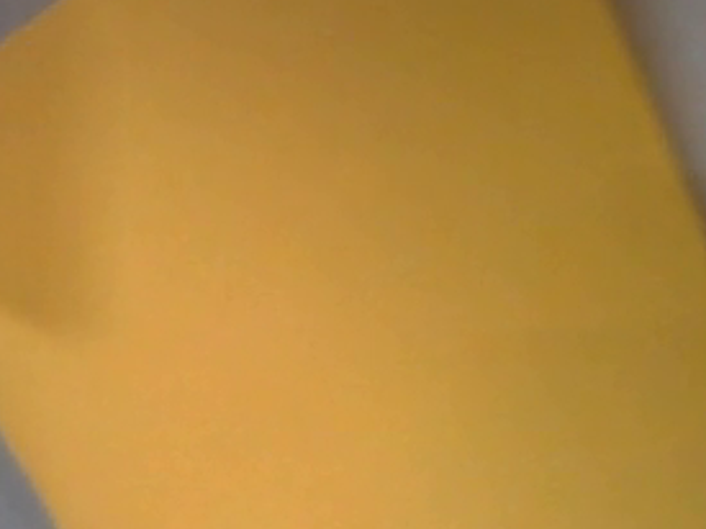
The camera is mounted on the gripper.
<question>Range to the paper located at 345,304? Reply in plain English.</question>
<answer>That's 10.6 centimetres.</answer>
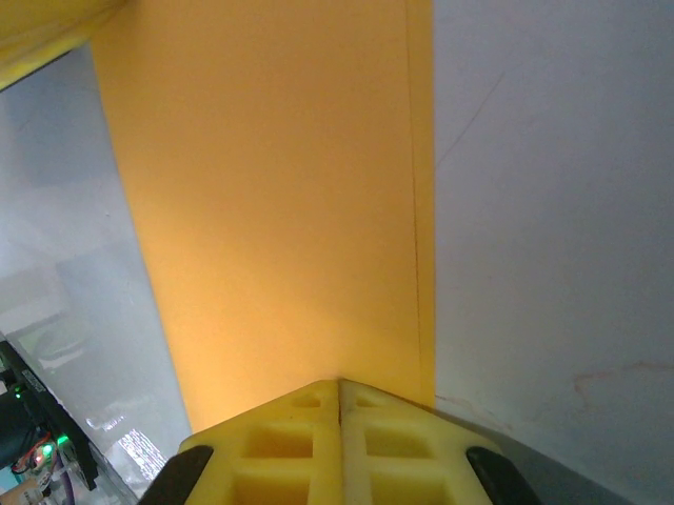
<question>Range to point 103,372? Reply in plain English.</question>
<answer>That's 22.6 centimetres.</answer>
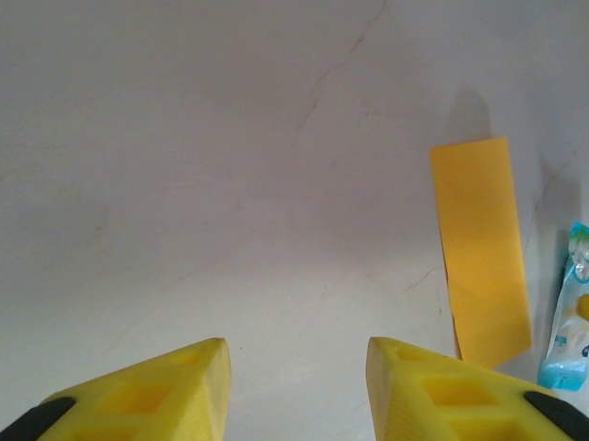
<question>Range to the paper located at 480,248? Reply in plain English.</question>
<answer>That's 32.4 centimetres.</answer>
